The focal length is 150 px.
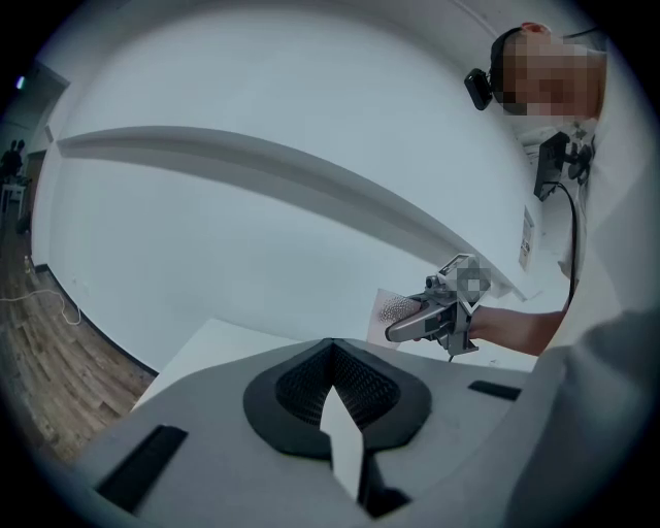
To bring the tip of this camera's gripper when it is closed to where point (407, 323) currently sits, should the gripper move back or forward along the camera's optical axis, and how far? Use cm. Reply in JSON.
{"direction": "forward", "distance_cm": 9.6}

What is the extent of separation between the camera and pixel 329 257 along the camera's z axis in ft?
2.25

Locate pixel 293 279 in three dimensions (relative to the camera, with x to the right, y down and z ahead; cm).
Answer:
(-17.1, 6.9, 66.8)

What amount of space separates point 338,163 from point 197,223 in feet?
2.12

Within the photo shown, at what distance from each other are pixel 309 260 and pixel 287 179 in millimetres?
362

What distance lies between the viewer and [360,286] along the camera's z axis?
2.407 ft

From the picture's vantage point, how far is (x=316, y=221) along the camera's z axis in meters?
0.65

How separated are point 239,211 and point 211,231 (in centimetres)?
15.4

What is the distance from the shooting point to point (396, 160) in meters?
0.53

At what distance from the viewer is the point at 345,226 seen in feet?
2.23

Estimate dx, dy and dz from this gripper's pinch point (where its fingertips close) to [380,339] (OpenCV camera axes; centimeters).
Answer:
(6.9, 6.9, 12.2)

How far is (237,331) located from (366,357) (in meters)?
0.68

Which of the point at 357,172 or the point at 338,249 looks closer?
the point at 357,172

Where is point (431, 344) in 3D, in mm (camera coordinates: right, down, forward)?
(696, 569, 918)

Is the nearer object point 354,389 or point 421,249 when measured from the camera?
point 354,389

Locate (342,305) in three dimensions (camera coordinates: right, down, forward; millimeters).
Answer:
(50, 199, 731)

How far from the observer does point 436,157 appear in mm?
561

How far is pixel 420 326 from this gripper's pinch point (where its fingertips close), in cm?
15.5

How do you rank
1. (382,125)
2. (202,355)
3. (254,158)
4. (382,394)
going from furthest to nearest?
(254,158) > (382,125) > (202,355) > (382,394)

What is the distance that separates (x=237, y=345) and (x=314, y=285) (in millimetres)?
397

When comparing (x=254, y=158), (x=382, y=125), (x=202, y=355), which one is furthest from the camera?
(x=254, y=158)

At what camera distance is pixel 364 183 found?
552 mm

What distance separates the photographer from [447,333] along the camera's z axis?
21.4 cm

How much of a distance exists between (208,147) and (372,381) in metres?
0.95

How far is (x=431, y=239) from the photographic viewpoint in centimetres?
78.5

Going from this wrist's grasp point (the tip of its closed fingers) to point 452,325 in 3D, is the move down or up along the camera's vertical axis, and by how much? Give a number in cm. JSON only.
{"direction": "down", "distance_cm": 4.6}

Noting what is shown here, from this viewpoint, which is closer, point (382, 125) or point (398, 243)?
point (382, 125)
